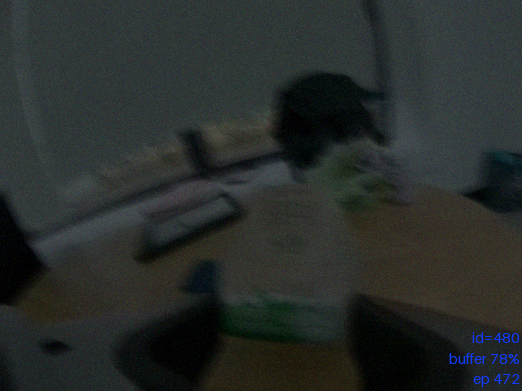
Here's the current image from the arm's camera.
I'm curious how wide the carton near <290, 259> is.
Roughly 7.6 cm

